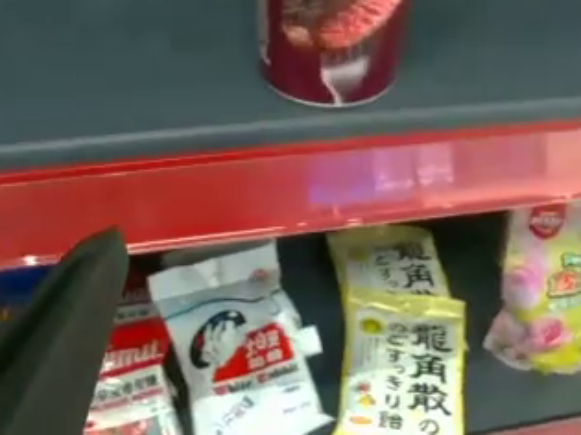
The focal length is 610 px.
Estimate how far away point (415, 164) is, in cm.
27.1
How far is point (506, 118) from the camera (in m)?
0.275
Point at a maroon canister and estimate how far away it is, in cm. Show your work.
Position in the image: (340, 13)
Edges: (260, 22), (403, 22)
Size in pixels = 403 - 260 = 143 px
Real size ≈ 6.0 cm
Distance from the camera = focal length × real size / size in pixels = 610 × 6.0 / 143 = 25.6 cm
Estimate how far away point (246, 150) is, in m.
0.257
